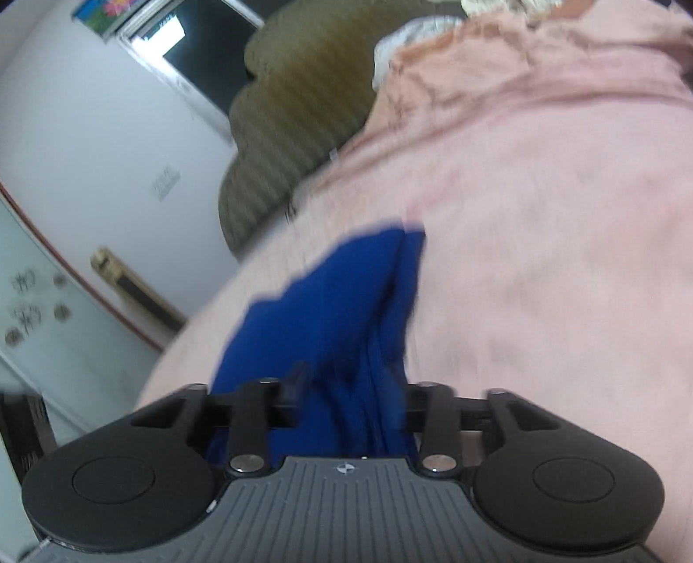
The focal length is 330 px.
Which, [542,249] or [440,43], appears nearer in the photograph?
[542,249]

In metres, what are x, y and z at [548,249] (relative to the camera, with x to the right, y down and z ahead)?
(0.117, -0.020, 0.164)

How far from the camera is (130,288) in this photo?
4.215ft

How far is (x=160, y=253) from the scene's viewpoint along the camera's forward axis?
1.510m

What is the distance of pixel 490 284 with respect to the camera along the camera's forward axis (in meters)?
0.183

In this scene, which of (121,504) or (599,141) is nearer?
(121,504)

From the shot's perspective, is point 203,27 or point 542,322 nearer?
point 542,322

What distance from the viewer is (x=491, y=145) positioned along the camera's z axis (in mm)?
287

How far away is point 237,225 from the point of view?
1.533 m

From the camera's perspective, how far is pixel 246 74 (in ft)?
4.530

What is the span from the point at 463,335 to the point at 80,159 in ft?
6.432

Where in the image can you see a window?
(204, 55)

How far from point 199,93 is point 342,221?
1432mm

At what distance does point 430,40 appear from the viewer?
0.595 metres

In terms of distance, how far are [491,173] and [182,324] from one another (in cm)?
149.3

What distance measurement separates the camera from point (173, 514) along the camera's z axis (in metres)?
0.037

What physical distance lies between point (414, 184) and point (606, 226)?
0.255 m

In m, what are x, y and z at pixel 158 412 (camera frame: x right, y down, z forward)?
(-0.050, 0.034, 0.071)
